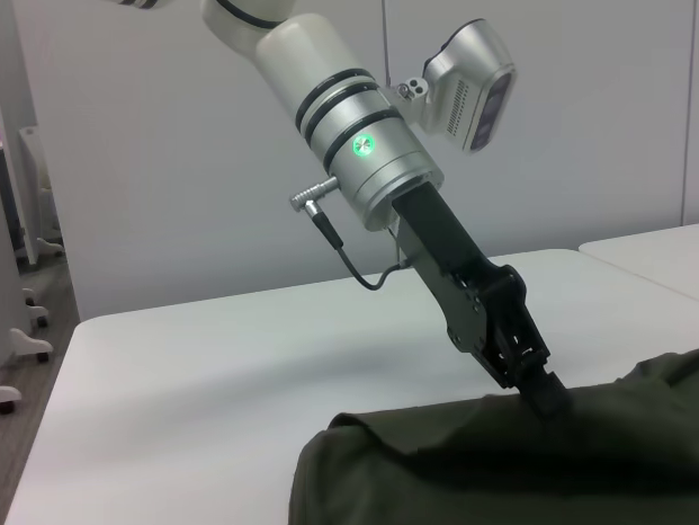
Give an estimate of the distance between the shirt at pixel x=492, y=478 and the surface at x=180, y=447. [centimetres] 21.6 cm
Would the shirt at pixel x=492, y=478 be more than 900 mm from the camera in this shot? nope
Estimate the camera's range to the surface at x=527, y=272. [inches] 31.4 in
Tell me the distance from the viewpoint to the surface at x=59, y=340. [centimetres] 274.6 cm
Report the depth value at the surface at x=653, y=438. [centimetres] 42.3 cm
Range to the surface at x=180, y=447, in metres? 0.479 m
